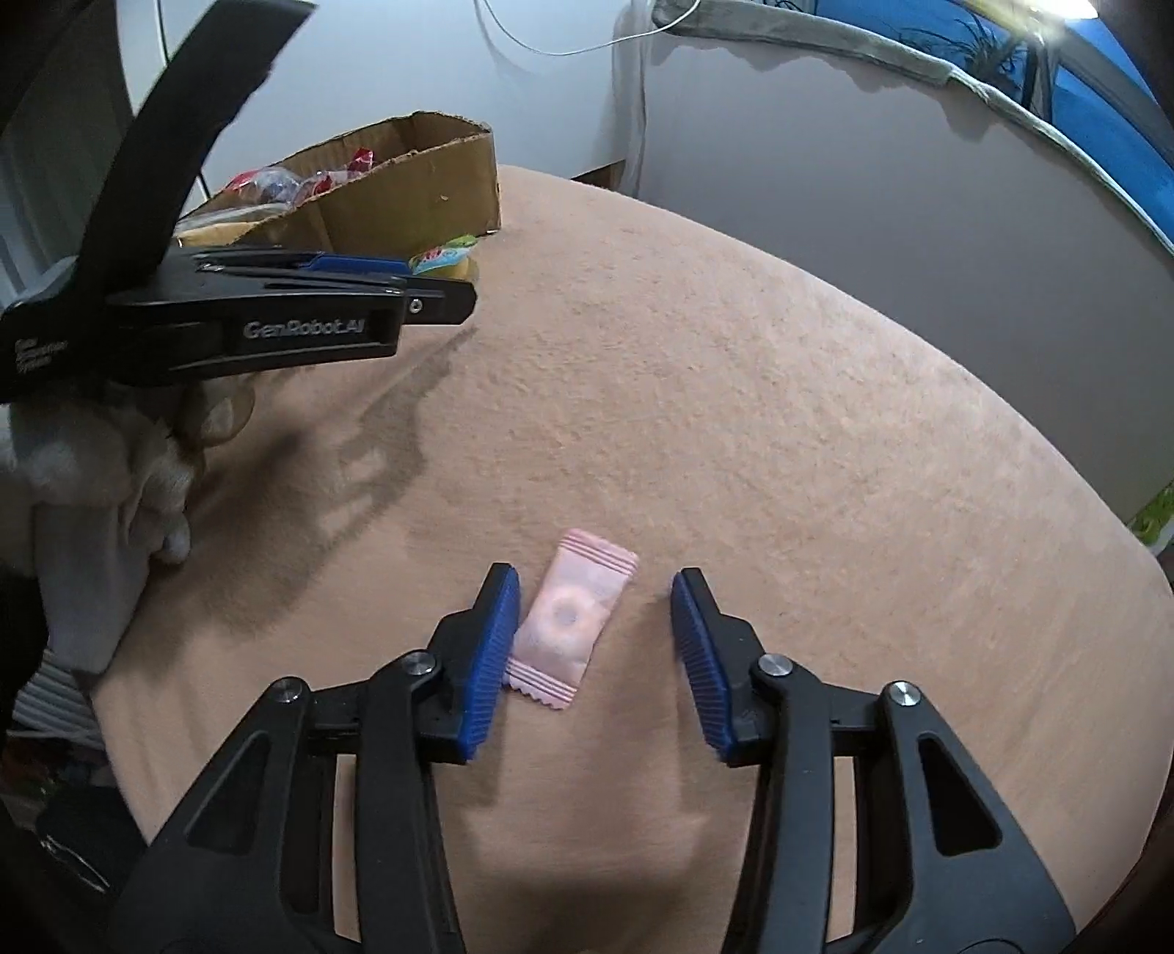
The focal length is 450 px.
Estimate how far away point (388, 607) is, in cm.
11.9
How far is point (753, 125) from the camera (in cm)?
47.5
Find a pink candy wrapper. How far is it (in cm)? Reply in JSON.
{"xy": [569, 621], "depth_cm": 11.5}
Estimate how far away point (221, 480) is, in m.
0.142
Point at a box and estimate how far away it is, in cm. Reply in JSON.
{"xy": [412, 184], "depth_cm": 18.3}
